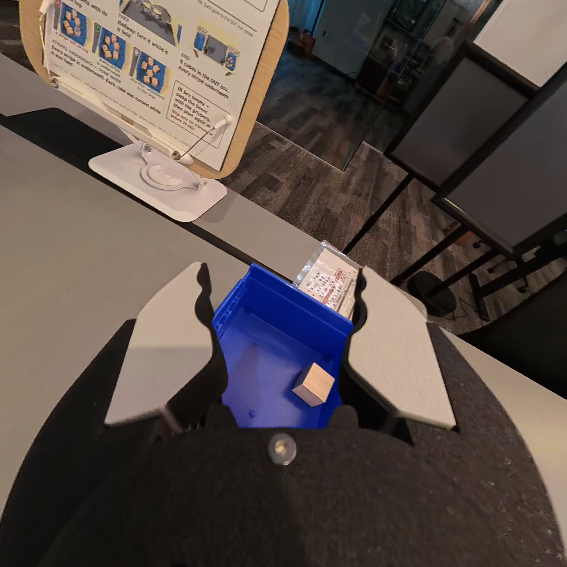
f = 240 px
Please tell me the depth of the point at [327, 415] as seen from the camera. Tell me briefly.
About 332 mm.
Tell me how far into the scene the point at [190, 334] sits, measured from the camera. Tell me briefly.
Close to 80 mm.
How far off is the point at [526, 504] from whoever took this picture? Tell me briefly.
I'd estimate 45 mm.
So how much further back is the point at [417, 229] than the point at [140, 439], then? Tell me briefly.
My estimate is 2418 mm.
How far is the point at [417, 229] located from the point at [526, 504]? Tell me briefly.
About 2838 mm apart.
how far behind the point at [49, 205], depth-wise, is the point at [321, 140]? Tell me briefly.
Close to 2561 mm.
